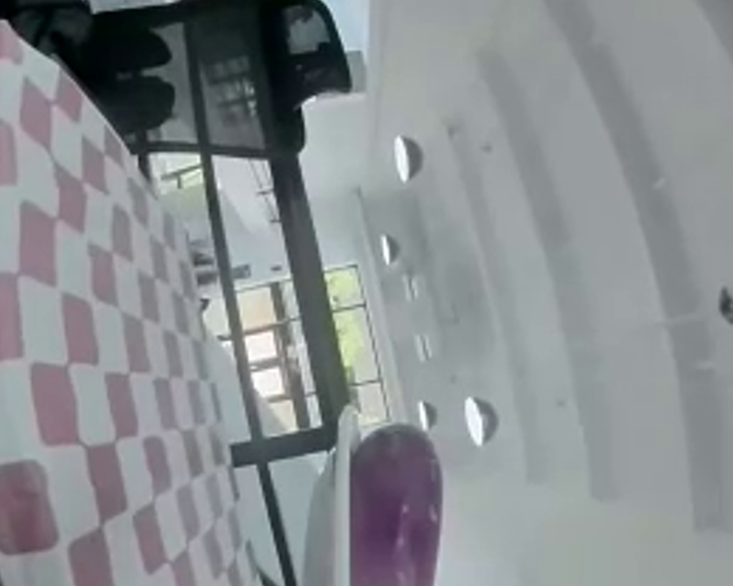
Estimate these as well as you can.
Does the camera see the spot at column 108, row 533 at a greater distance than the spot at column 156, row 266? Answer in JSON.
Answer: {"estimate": false}
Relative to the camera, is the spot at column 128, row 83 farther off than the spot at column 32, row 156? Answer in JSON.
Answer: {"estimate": true}
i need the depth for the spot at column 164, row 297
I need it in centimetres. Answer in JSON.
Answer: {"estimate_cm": 76.5}
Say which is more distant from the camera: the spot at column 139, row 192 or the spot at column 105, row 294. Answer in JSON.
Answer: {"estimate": "spot at column 139, row 192"}
